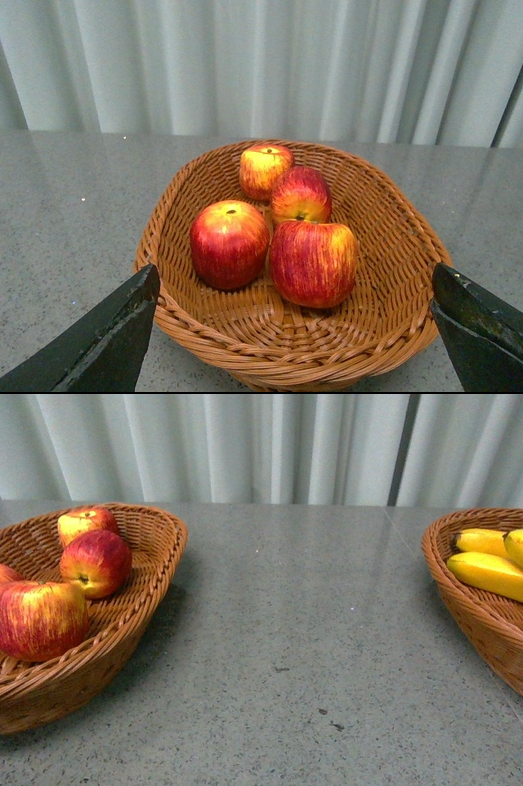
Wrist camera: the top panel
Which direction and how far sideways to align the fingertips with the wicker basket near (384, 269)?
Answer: right 10.1 centimeters
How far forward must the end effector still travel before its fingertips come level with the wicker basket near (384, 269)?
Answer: approx. 14.3 centimeters
